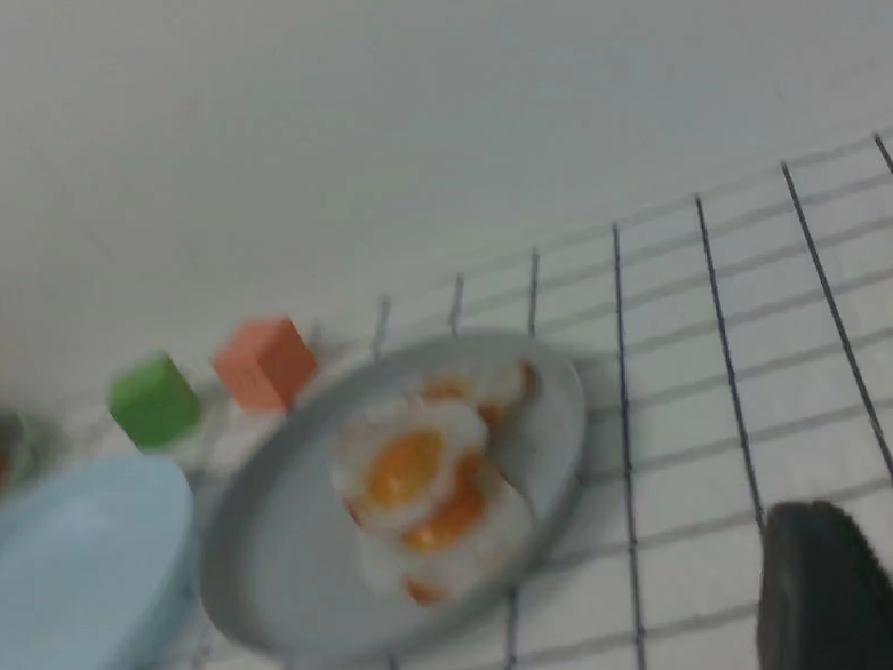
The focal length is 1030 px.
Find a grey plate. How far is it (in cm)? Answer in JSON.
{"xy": [292, 604], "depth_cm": 43.6}
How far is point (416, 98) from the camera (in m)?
0.573
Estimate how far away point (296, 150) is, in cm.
59.8
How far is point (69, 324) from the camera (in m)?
0.685
